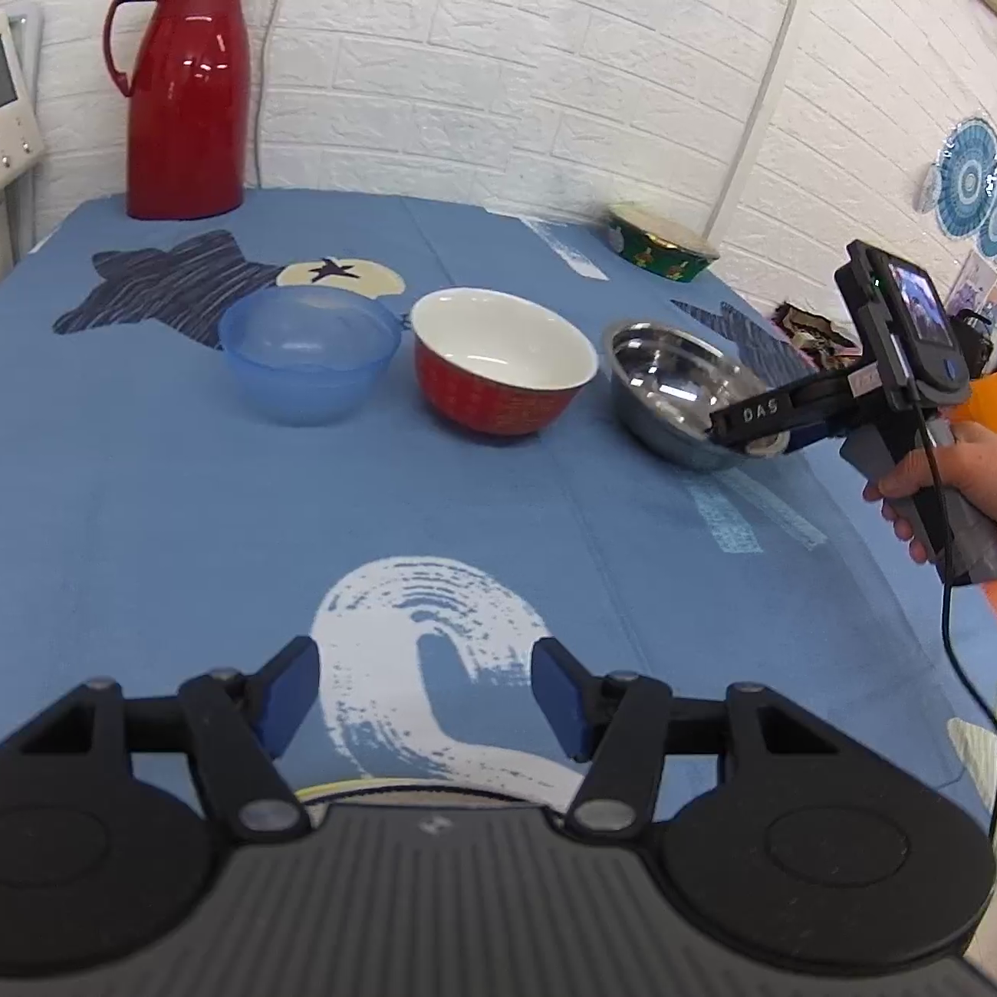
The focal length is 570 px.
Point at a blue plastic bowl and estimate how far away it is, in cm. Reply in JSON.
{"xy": [305, 351], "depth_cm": 35.4}
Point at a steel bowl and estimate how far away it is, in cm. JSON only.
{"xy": [667, 379], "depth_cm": 39.4}
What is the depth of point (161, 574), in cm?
22.4
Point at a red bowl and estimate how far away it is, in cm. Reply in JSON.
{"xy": [484, 333], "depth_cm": 35.4}
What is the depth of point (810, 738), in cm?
7.2
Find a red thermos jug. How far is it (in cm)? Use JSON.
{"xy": [185, 95], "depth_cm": 41.2}
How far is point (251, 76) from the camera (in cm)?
49.1
